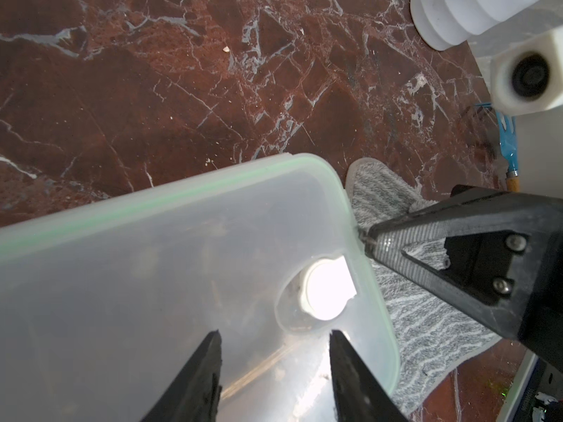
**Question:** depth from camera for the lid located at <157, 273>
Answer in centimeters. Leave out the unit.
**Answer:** 15.5

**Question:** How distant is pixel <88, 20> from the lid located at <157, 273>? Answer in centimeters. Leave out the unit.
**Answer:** 17.2

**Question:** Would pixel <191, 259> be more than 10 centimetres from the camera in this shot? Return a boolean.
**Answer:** True

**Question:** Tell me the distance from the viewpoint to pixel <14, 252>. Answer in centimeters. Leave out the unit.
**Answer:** 12.6

